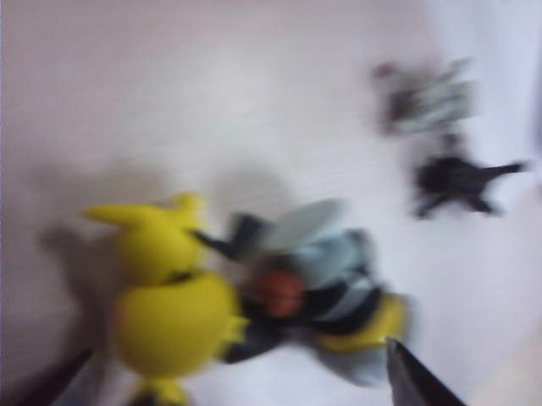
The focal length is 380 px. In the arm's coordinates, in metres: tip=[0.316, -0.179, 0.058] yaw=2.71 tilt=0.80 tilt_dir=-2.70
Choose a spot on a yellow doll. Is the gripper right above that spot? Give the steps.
Yellow doll: at (175, 320)
Going straight down, the gripper lands at: (225, 349)
Offset right in the image ≈ -0.014 m
Offset up in the image ≈ 0.010 m
Image right, in the arm's axes = (cos(yaw), sin(yaw)) = (cos(2.71), sin(2.71)) = (-0.908, 0.418)
Image up, in the arm's axes = (-sin(yaw), cos(yaw)) = (-0.418, -0.908)
Move = offset right × image right + offset up × image up = -0.014 × (-0.908, 0.418) + 0.010 × (-0.418, -0.908) = (0.009, -0.015) m
Target = tip + move = (0.316, -0.179) + (0.009, -0.015) = (0.325, -0.194) m
Length of the move = √(0.009² + (-0.015)²) = 0.017 m
Lined up (within 0.02 m)? 0.017 < 0.02, so yes
